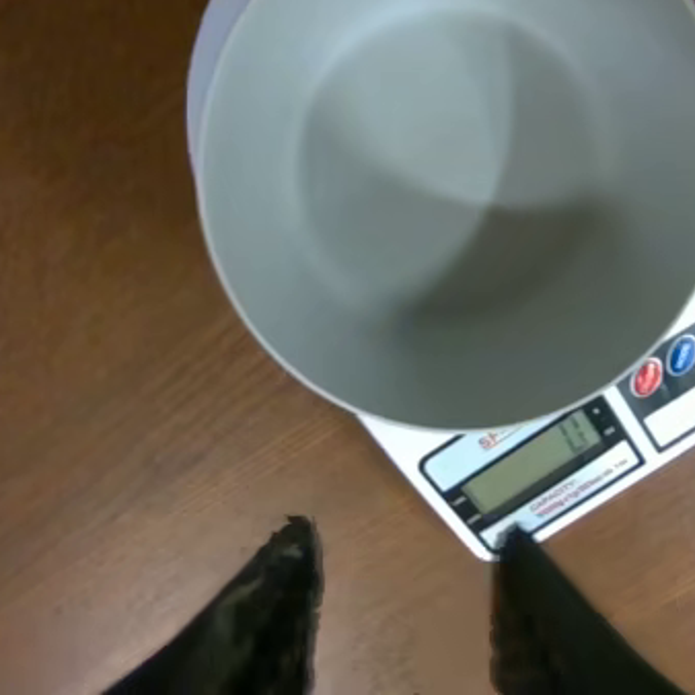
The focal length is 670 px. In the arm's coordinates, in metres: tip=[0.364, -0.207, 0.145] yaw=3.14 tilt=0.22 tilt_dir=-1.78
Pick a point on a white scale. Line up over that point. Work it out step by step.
White scale: at (525, 476)
Spot straight below the gripper: (401, 379)
Offset right in the image ≈ 0.046 m
Offset up in the image ≈ -0.056 m
Image right, in the arm's axes = (cos(yaw), sin(yaw)) = (cos(3.14), sin(3.14)) = (-1.000, 0.002)
Image up, in the arm's axes = (-sin(yaw), cos(yaw)) = (-0.002, -1.000)
Move = offset right × image right + offset up × image up = 0.046 × (-1.000, 0.002) + (-0.056) × (-0.002, -1.000) = (-0.046, 0.056) m
New position = tip + move = (0.364, -0.207) + (-0.046, 0.056) = (0.318, -0.151) m
Distance to move = √((-0.046)² + 0.056²) = 0.072 m
Lined up before the move (within 0.02 m)? 0.072 ≥ 0.02, so no
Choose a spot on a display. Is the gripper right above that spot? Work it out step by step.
Display: at (570, 436)
Spot straight below the gripper: (401, 379)
Offset right in the image ≈ 0.062 m
Offset up in the image ≈ -0.041 m
Image right, in the arm's axes = (cos(yaw), sin(yaw)) = (cos(3.14), sin(3.14)) = (-1.000, 0.002)
Image up, in the arm's axes = (-sin(yaw), cos(yaw)) = (-0.002, -1.000)
Move = offset right × image right + offset up × image up = 0.062 × (-1.000, 0.002) + (-0.041) × (-0.002, -1.000) = (-0.062, 0.041) m
New position = tip + move = (0.364, -0.207) + (-0.062, 0.041) = (0.302, -0.166) m
Distance to move = √((-0.062)² + 0.041²) = 0.074 m
Lined up (within 0.02 m)? 0.074 ≥ 0.02, so no
